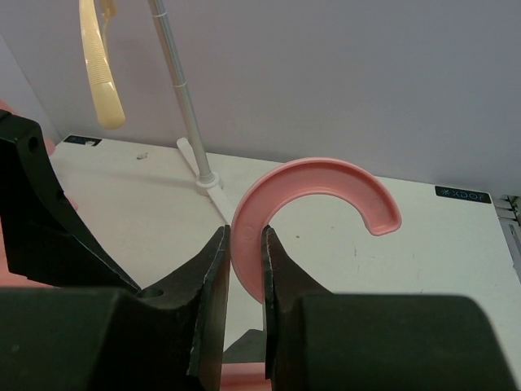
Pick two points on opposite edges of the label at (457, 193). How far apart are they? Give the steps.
Physical size ≈ 11.1 cm
Edges: (436, 190), (490, 198)
Size in pixels = √((490 − 436)² + (198 − 190)²) = 55 px
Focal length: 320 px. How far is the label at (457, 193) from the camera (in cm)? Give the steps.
Depth = focal length × physical size ÷ size in pixels = 320 × 11.1 ÷ 55 = 64.6 cm
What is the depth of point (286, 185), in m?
0.140
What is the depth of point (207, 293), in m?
0.076
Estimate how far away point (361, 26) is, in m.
0.544
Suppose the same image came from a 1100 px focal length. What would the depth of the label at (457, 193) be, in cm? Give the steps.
Depth = focal length × physical size ÷ size in pixels = 1100 × 11.1 ÷ 55 = 222.0 cm
